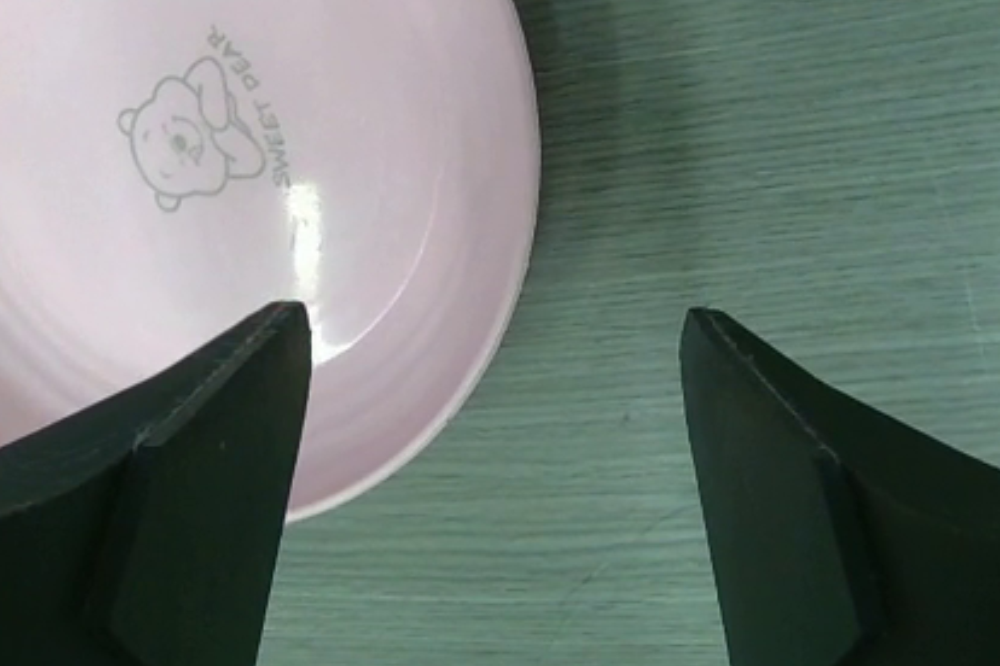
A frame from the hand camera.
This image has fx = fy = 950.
Q1. Do you know how far the fingertips are from the pink plate at (170, 51)? [centimetres] Reply in plain English.
A1. Distance from the fingertips to the pink plate at (170, 51): 14 cm.

